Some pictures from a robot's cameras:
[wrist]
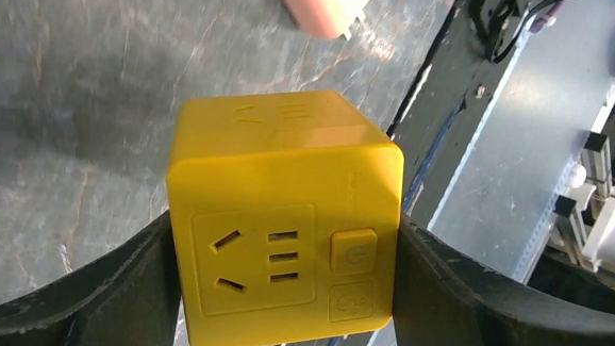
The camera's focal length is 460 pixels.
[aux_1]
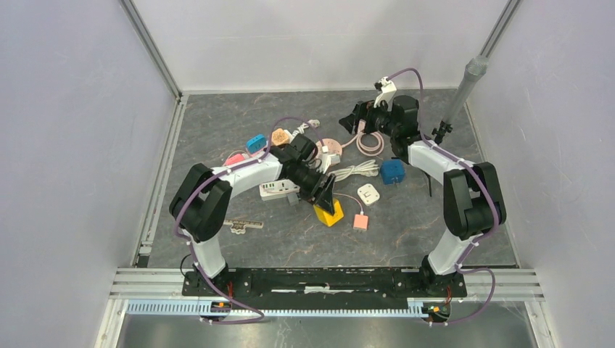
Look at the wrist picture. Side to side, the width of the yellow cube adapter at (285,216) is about 5.7 centimeters.
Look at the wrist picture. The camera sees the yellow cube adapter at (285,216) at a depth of 11.2 centimeters.
